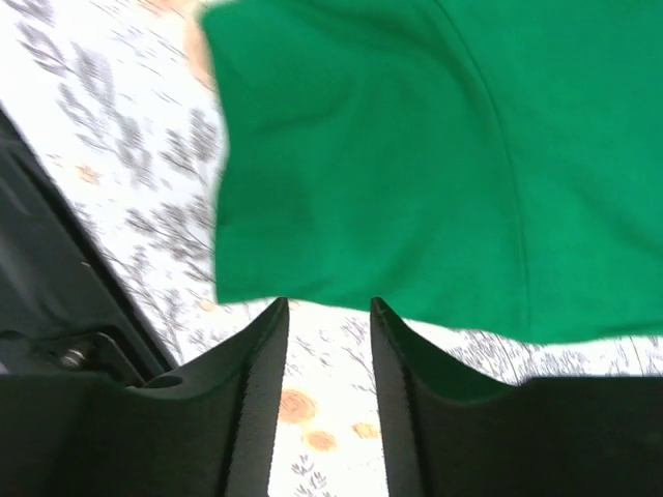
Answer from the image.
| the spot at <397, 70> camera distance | 0.163 meters |
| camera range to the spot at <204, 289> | 0.240 meters |
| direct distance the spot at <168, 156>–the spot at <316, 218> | 0.079 meters |
